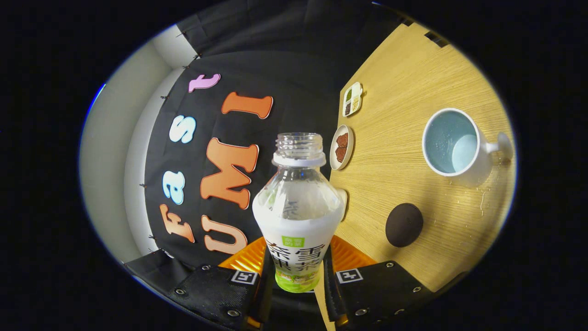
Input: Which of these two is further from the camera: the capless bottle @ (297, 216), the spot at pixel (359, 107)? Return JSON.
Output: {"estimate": "spot at pixel (359, 107)"}
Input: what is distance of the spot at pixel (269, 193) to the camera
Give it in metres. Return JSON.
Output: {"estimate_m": 0.085}
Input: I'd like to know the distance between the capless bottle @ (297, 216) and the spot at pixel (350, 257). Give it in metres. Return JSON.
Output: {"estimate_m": 0.063}
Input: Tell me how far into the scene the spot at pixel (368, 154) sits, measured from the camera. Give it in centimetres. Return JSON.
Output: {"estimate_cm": 44.4}
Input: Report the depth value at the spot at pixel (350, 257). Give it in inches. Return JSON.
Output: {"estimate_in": 3.6}
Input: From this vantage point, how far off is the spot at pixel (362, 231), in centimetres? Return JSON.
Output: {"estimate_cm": 37.3}
